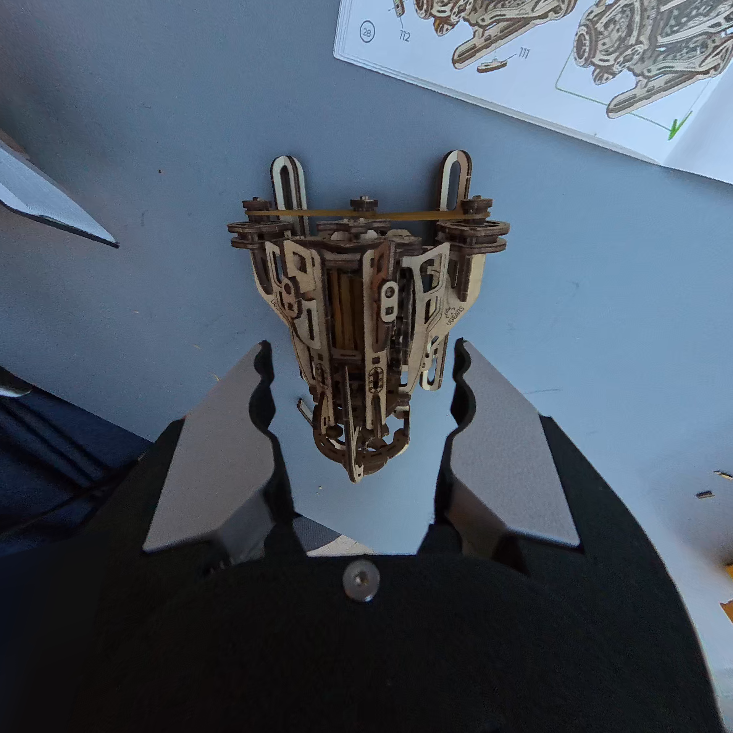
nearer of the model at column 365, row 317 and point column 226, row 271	The model at column 365, row 317
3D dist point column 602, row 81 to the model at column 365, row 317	13 centimeters
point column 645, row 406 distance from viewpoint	21 centimeters
